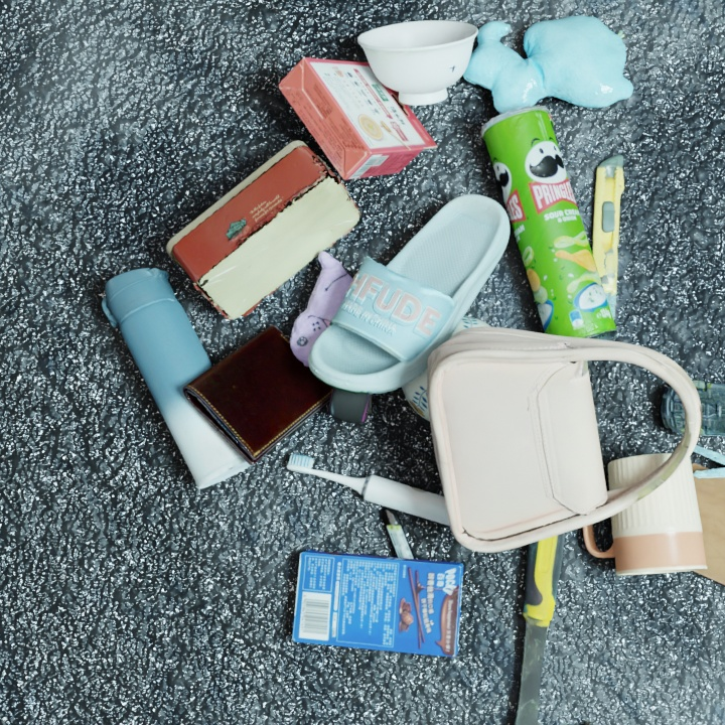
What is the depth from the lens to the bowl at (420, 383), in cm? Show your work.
Edge pixels: (472, 315), (412, 409)
Actual span across the view: about 10.8 cm
Span in the image = sqrt((472 - 412)^2 + (409 - 315)^2) = 112 px
Focal length: about 920 px
Distance = focal length * actual span / span in the image = 920 * 10.8 / 112 = 88.7 cm
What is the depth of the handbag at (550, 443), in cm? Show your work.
Edge pixels: (430, 429), (700, 429)
Actual span across the view: about 23.7 cm
Span in the image = 700 - 430 = 270 px
Distance = focal length * actual span / span in the image = 920 * 23.7 / 270 = 80.8 cm
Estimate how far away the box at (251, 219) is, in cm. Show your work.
Edge pixels: (195, 287), (334, 175)
Actual span across the view: about 17.1 cm
Span in the image = sqrt((334 - 195)^2 + (287 - 175)^2) = 179 px
Distance = focal length * actual span / span in the image = 920 * 17.1 / 179 = 87.9 cm
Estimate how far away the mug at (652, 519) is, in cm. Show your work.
Edge pixels: (583, 529), (702, 529)
Actual span across the view: about 11.3 cm
Span in the image = 702 - 583 = 119 px
Distance = focal length * actual span / span in the image = 920 * 11.3 / 119 = 87.4 cm
